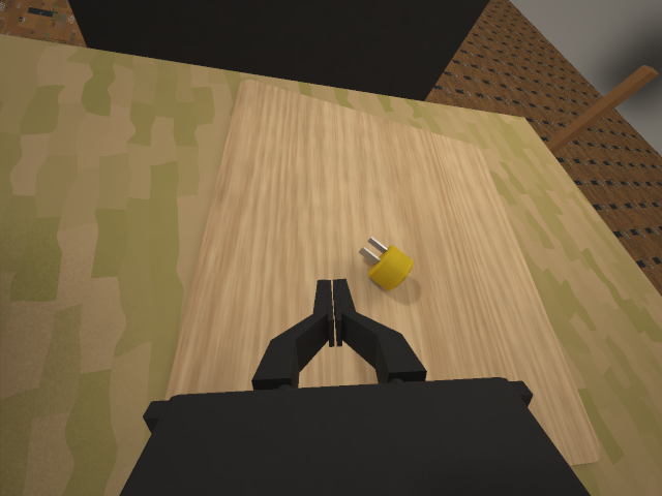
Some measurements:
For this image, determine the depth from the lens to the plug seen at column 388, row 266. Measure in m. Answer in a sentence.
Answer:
It's 0.203 m away.
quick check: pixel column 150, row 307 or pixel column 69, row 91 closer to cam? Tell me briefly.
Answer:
Pixel column 150, row 307, it seems.
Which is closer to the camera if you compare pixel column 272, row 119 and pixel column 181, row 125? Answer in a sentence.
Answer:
Pixel column 181, row 125 is in front.
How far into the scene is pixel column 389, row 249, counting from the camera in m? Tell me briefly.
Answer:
Roughly 0.209 m from the viewpoint.
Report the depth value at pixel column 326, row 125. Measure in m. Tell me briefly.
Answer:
0.303 m.
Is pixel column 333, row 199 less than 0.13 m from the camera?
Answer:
nope
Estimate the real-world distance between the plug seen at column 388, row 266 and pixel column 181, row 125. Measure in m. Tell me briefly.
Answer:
Roughly 0.219 m in a straight line.
